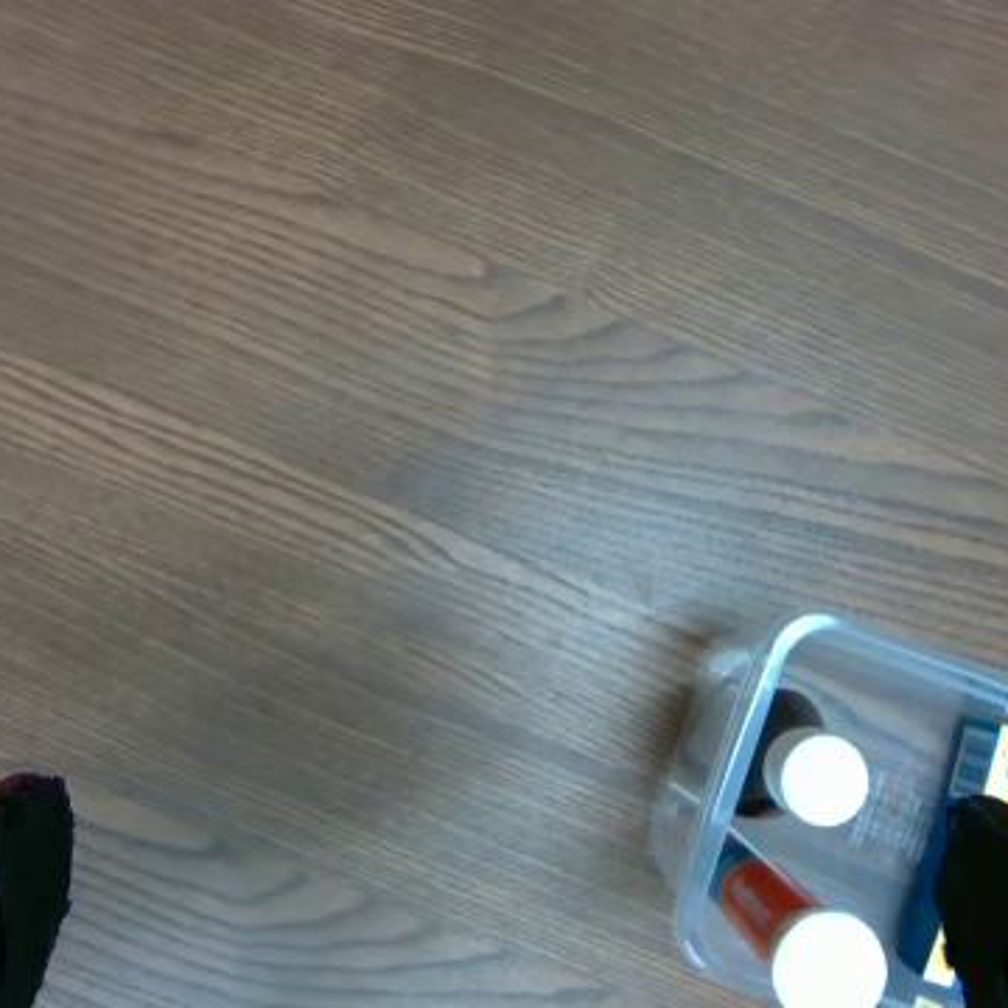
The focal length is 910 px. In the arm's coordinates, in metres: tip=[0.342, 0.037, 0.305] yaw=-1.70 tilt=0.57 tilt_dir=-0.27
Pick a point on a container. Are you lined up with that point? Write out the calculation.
Container: at (936, 715)
Going straight down, the gripper lands at: (431, 658)
Gap right in the picture: about 0.234 m
Gap up in the picture: about -0.025 m
Picture right, in the arm's axes = (cos(yaw), sin(yaw)) = (cos(-1.70), sin(-1.70)) = (-0.129, -0.992)
Picture up, in the arm's axes = (-sin(yaw), cos(yaw)) = (0.992, -0.129)
Move = gap right * picture right + gap up * picture up = 0.234 * (-0.129, -0.992) + (-0.025) * (0.992, -0.129) = (-0.055, -0.229) m
Target = tip + move = (0.342, 0.037) + (-0.055, -0.229) = (0.287, -0.192) m
Distance to move = sqrt((-0.055)^2 + (-0.229)^2) = 0.236 m
Lined up (within 0.02 m)? 0.236 >= 0.02, so no
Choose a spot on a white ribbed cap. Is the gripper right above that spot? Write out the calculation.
White ribbed cap: at (844, 956)
Going straight down, the gripper lands at: (431, 658)
Gap right in the picture: about 0.121 m
Gap up in the picture: about -0.079 m
Picture right, in the arm's axes = (cos(yaw), sin(yaw)) = (cos(-1.70), sin(-1.70)) = (-0.129, -0.992)
Picture up, in the arm's axes = (-sin(yaw), cos(yaw)) = (0.992, -0.129)
Move = gap right * picture right + gap up * picture up = 0.121 * (-0.129, -0.992) + (-0.079) * (0.992, -0.129) = (-0.094, -0.110) m
Target = tip + move = (0.342, 0.037) + (-0.094, -0.110) = (0.248, -0.073) m
Distance to move = sqrt((-0.094)^2 + (-0.110)^2) = 0.145 m
Lined up (within 0.02 m)? 0.145 >= 0.02, so no
